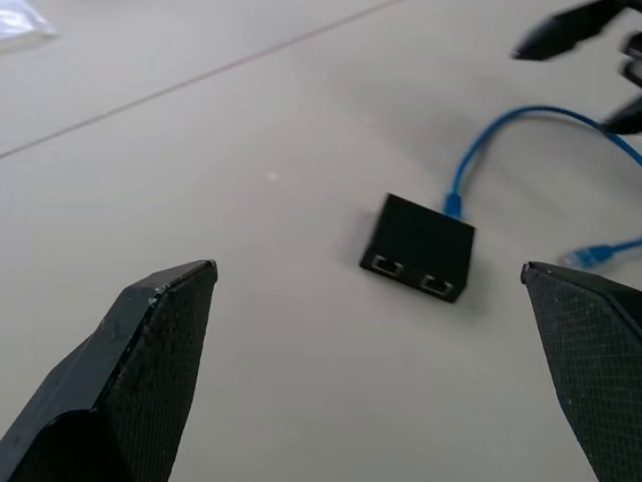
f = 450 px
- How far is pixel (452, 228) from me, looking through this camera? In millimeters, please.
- 231 mm
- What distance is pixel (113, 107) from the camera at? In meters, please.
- 0.252 m
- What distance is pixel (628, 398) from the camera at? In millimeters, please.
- 65 mm
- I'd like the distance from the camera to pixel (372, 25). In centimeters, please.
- 36.9 cm
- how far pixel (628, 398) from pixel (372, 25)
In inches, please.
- 14.3 in
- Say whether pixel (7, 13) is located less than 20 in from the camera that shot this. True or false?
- true
